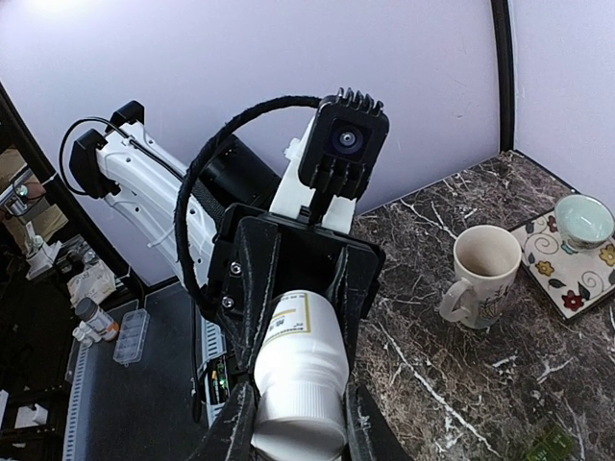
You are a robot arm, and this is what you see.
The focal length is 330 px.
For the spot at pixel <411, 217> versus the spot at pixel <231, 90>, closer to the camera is the spot at pixel <231, 90>.
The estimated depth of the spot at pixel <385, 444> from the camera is 6.0 cm.
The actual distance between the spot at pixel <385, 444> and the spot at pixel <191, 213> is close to 29.5 cm.
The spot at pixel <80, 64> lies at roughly 43.0 cm from the camera.
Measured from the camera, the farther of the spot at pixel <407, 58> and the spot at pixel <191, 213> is the spot at pixel <407, 58>.
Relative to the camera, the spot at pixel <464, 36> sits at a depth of 56.8 cm.
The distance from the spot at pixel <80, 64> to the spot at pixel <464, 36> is 76.1 cm.
